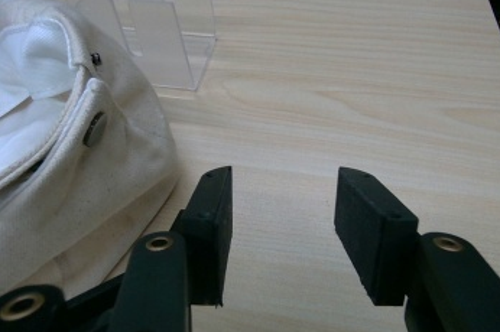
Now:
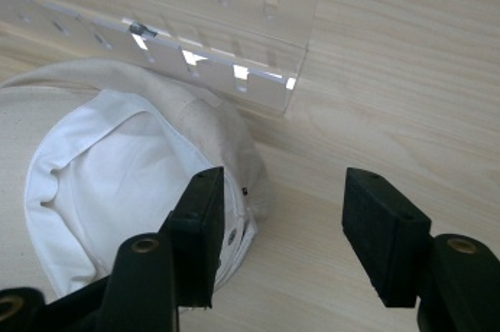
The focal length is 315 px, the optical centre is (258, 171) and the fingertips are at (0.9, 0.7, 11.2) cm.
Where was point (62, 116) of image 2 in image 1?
out of view
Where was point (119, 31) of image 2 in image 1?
out of view
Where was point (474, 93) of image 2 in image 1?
[395, 49]
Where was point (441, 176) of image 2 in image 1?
[391, 122]
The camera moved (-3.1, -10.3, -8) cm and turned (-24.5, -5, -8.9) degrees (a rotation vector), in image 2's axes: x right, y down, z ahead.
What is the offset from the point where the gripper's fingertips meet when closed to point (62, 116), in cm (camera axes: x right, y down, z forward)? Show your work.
Match in image 1: out of view, so can't triangulate
Depth: about 25.2 cm
Right of the camera: about -15.8 cm
Down from the camera: about -4.5 cm
From the fingertips = (right, down, depth) - fingertips = (-15.8, -4.5, 25.2) - (0.9, 0.7, 11.2) = (-16.7, -5.2, 14.0) cm
If I closed now, would that point be between the fingertips? no
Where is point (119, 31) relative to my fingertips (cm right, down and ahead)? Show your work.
Match in image 1: out of view, so can't triangulate
Depth: about 21.0 cm
Right of the camera: about -9.3 cm
Down from the camera: about -9.5 cm
From the fingertips = (right, down, depth) - fingertips = (-9.3, -9.5, 21.0) - (0.9, 0.7, 11.2) = (-10.2, -10.2, 9.8) cm
If I closed now, would that point be between the fingertips? no
